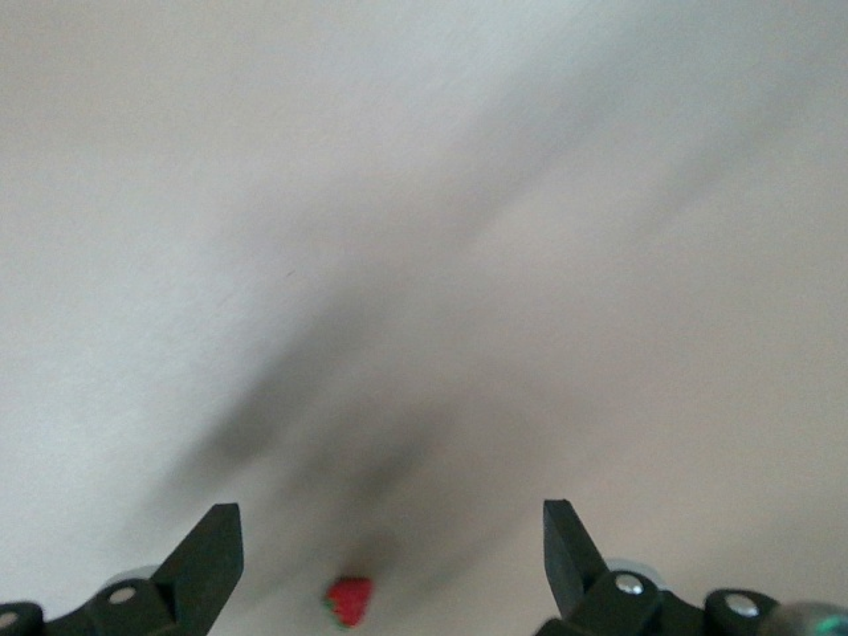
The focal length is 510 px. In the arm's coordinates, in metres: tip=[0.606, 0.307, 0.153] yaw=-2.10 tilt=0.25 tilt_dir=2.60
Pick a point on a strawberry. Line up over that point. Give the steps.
Strawberry: at (349, 599)
Spot straight below the gripper: (407, 326)
Gap right in the picture ≈ -0.046 m
Gap up in the picture ≈ -0.205 m
Picture right, in the arm's axes = (cos(yaw), sin(yaw)) = (cos(-2.10), sin(-2.10)) = (-0.505, -0.863)
Picture up, in the arm's axes = (-sin(yaw), cos(yaw)) = (0.863, -0.505)
Move = gap right × picture right + gap up × picture up = -0.046 × (-0.505, -0.863) + (-0.205) × (0.863, -0.505) = (-0.154, 0.143) m
Goal = tip + move = (0.606, 0.307) + (-0.154, 0.143) = (0.452, 0.450) m
Length of the move = √((-0.154)² + 0.143²) = 0.210 m
Lined up before the move (within 0.02 m)? 0.210 ≥ 0.02, so no
